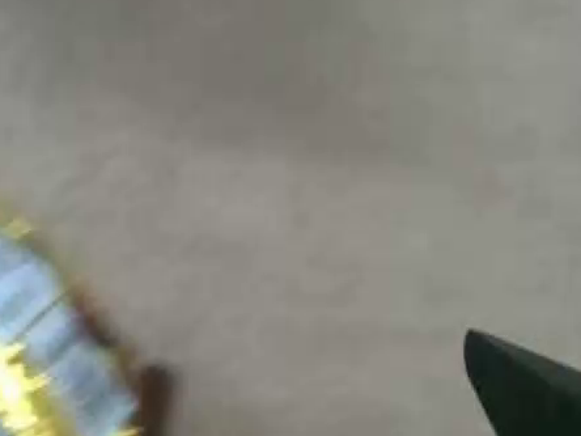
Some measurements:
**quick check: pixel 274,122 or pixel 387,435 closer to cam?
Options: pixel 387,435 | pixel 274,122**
pixel 387,435

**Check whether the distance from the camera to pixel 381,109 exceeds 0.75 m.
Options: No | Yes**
No

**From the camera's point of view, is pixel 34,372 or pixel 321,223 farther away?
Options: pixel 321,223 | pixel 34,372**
pixel 321,223

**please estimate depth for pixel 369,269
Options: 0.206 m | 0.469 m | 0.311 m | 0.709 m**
0.311 m

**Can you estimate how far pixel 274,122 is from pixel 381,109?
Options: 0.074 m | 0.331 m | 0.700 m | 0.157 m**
0.074 m

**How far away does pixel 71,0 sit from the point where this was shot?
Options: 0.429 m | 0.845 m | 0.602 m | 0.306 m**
0.306 m

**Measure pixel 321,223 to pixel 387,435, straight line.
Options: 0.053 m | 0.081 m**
0.081 m

